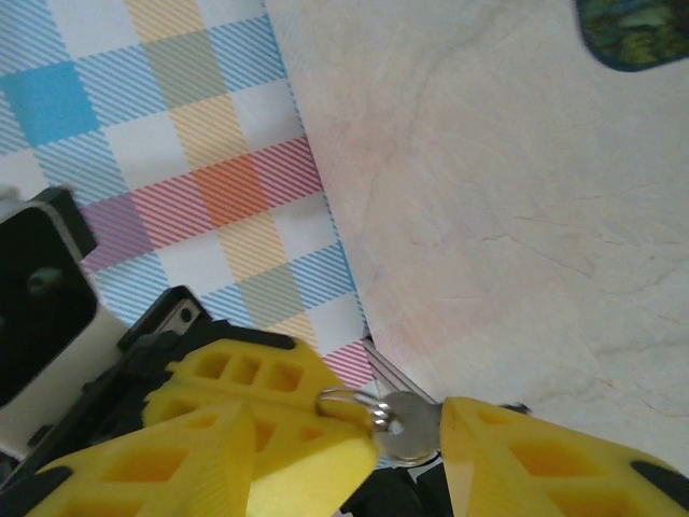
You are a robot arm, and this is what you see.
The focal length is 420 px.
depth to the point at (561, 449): 0.07 meters.
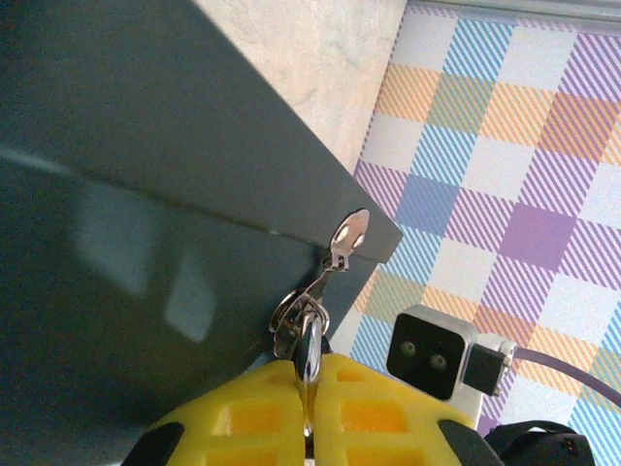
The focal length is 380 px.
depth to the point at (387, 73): 0.66 meters.
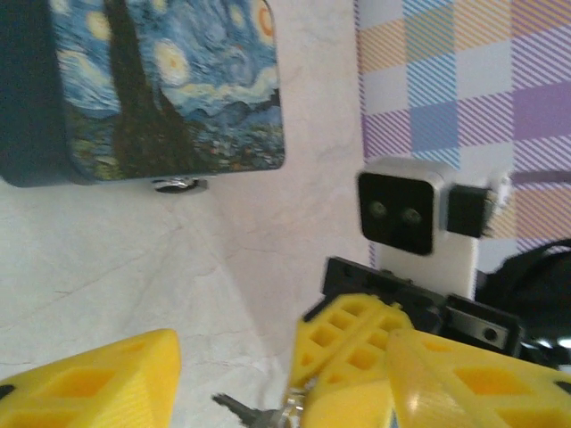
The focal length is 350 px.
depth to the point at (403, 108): 0.70 meters.
